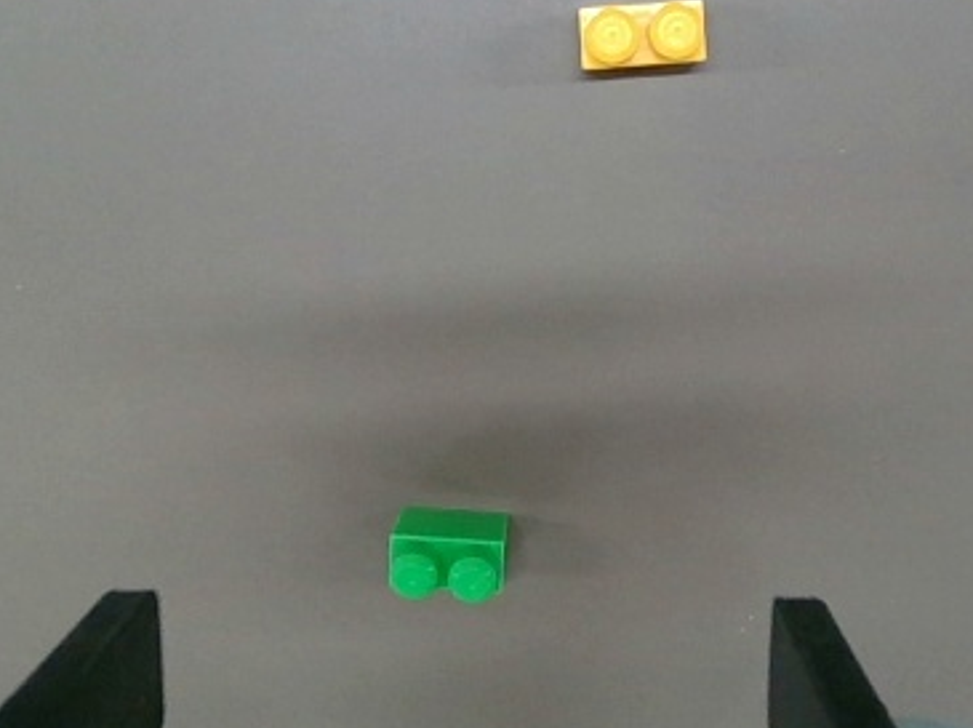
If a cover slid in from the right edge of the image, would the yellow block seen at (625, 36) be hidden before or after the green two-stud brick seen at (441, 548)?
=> before
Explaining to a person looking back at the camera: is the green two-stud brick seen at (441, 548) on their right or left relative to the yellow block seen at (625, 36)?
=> right
